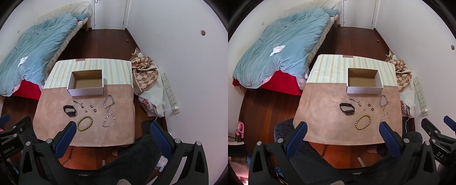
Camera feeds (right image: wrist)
Find the real distance, not the image one, between the point at (304,41) and the point at (376,142). Give it in cm. 76.1cm
Tell me which of the point at (376,142) and the point at (402,61) is more distant from the lens. the point at (402,61)
how far away is the point at (374,99) from the camera in this shot
Give it in cm. 44.5cm
I'm checking: the point at (304,41) further than 100cm from the camera? nope
In three-dimensional space, how far apart are the point at (374,99) and the point at (402,61) in cm? 77.6cm
